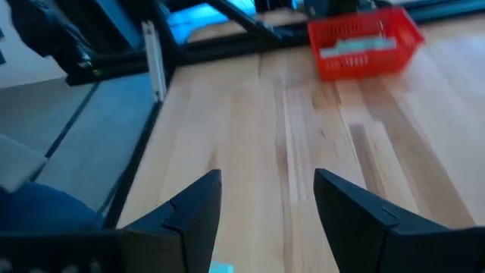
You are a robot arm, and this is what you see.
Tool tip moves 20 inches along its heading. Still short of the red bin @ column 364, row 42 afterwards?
nope

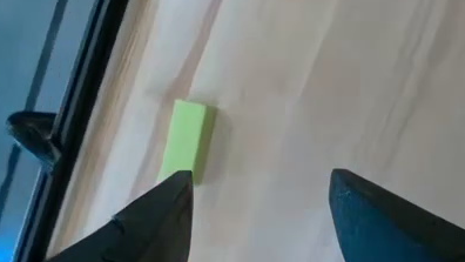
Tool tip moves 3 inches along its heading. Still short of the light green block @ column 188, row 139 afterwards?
yep

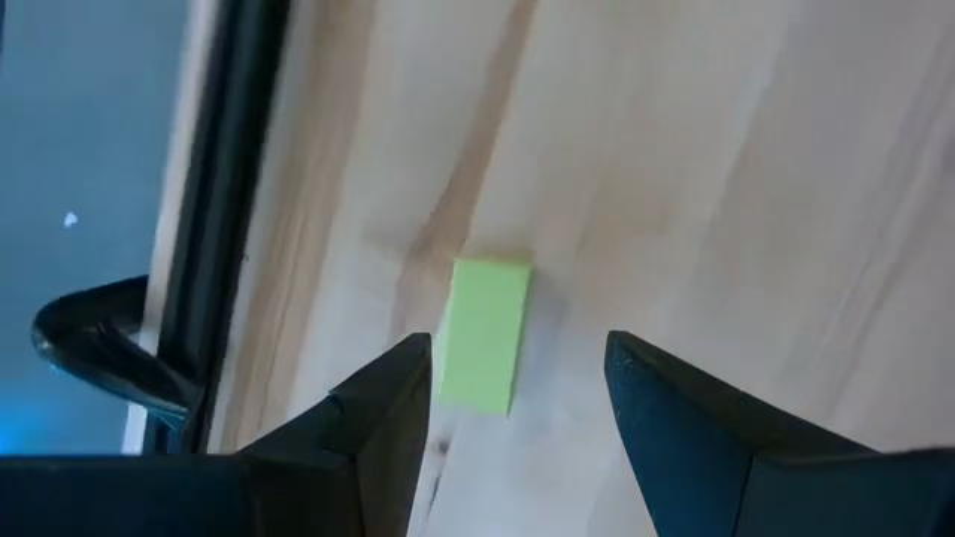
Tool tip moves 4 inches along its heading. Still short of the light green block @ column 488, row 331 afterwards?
nope

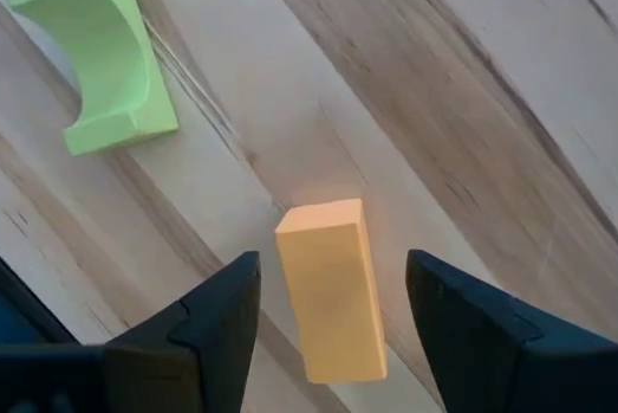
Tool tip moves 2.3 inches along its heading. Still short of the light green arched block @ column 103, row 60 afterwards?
nope

